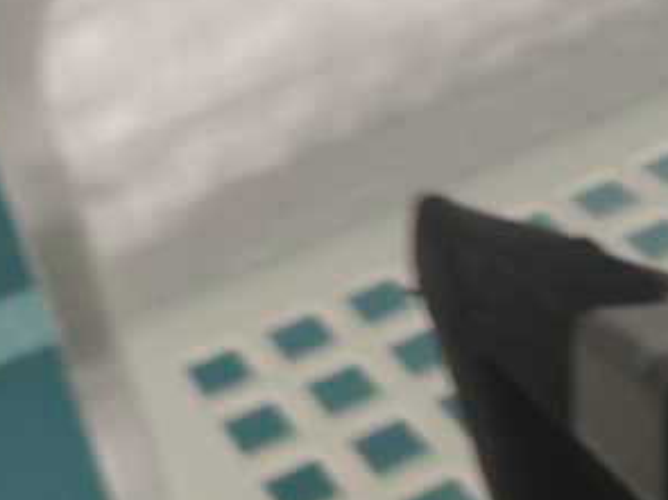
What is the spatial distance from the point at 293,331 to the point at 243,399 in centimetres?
1.8

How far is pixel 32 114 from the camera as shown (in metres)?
0.101

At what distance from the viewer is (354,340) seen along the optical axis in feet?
0.774

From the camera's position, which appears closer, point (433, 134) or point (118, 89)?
point (118, 89)

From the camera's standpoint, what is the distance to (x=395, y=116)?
266 mm

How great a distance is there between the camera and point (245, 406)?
0.743ft

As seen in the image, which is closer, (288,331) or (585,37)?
(288,331)

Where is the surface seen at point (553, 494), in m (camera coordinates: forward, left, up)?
(0.137, -0.020, -0.022)

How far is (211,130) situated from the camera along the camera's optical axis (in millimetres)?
250

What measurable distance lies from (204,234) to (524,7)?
2.85 inches

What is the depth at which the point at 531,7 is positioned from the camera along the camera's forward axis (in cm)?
26.8

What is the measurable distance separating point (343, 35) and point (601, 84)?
58 millimetres

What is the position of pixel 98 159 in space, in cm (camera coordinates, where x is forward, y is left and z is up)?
(24.2, 4.0, 1.5)

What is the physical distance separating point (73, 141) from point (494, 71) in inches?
3.23

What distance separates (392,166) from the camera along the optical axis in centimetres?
26.8

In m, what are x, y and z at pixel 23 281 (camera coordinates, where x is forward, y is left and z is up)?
(0.250, 0.054, -0.006)

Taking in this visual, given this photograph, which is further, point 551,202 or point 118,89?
point 551,202

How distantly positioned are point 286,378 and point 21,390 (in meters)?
0.057

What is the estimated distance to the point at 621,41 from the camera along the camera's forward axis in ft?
0.921

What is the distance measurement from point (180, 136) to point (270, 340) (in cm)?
3.9

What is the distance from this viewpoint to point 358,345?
0.235 metres
